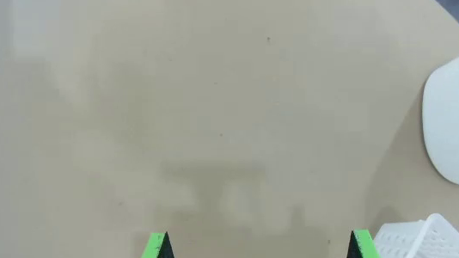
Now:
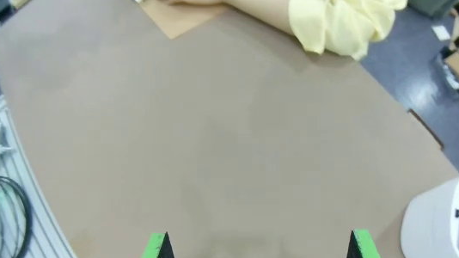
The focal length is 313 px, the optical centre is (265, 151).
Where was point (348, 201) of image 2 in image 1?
[332, 92]
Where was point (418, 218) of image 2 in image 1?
[452, 102]
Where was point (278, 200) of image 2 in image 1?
[210, 111]
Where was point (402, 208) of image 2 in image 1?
[416, 93]
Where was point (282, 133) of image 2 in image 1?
[197, 1]
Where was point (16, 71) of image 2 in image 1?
out of view
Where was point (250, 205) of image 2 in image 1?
[161, 130]
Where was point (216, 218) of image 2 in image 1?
[107, 167]
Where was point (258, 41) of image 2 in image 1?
out of view
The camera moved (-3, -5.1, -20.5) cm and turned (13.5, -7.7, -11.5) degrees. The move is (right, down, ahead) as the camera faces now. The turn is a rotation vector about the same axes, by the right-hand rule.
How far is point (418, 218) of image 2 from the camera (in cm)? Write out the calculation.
Match in image 1: (452, 102)
Lens distortion: too large to triangulate
Estimated depth ~ 42.2 cm
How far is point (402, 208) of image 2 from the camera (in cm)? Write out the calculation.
Match in image 1: (416, 93)
Lens distortion: too large to triangulate
Estimated depth ~ 47.8 cm
